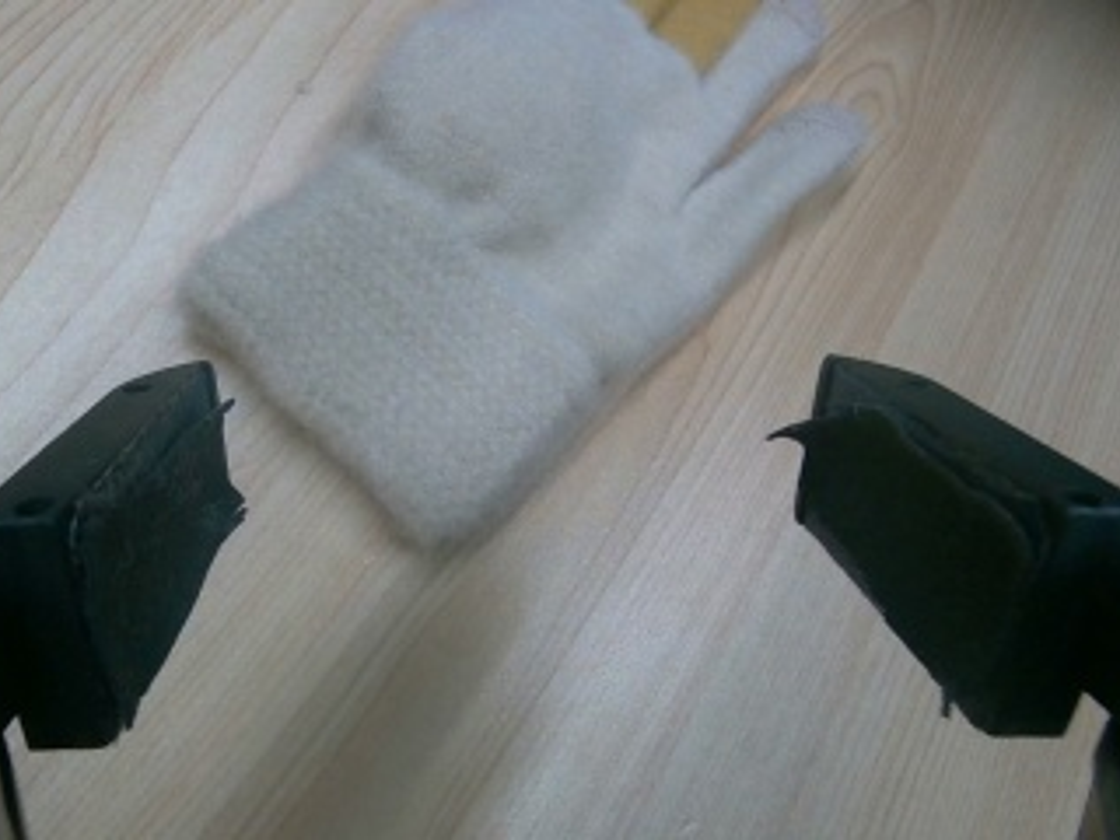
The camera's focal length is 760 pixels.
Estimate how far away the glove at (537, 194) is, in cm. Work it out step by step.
Real size ≈ 9.1 cm
Edges: (394, 51), (681, 338)
Apparent size = √((681 - 394)² + (338 - 51)²) = 406 px
Depth = focal length · real size / apparent size = 760 · 9.1 / 406 = 17.0 cm
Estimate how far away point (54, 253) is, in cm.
15.8
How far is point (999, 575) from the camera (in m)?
0.07
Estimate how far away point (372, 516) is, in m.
0.15
